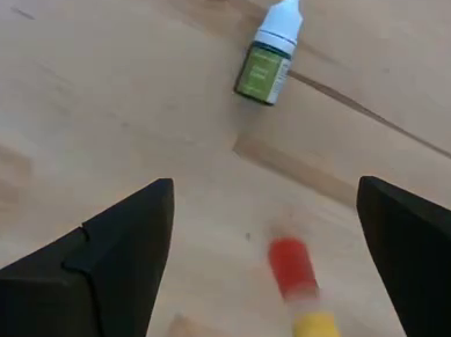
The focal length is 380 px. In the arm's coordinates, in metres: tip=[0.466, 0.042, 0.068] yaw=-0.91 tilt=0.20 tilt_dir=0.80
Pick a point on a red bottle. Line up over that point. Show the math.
Red bottle: at (293, 268)
Going straight down, the gripper lands at: (265, 149)
Gap right in the image ≈ 0.013 m
Gap up in the image ≈ -0.049 m
Image right, in the arm's axes = (cos(yaw), sin(yaw)) = (cos(-0.91), sin(-0.91)) = (0.614, -0.790)
Image up, in the arm's axes = (-sin(yaw), cos(yaw)) = (0.790, 0.614)
Move = gap right * image right + gap up * image up = 0.013 * (0.614, -0.790) + (-0.049) * (0.790, 0.614) = (-0.031, -0.040) m
Target = tip + move = (0.466, 0.042) + (-0.031, -0.040) = (0.435, 0.002) m
Length of the move = sqrt((-0.031)^2 + (-0.040)^2) = 0.051 m
Lined up to begin with (within 0.02 m)? 0.051 >= 0.02, so no
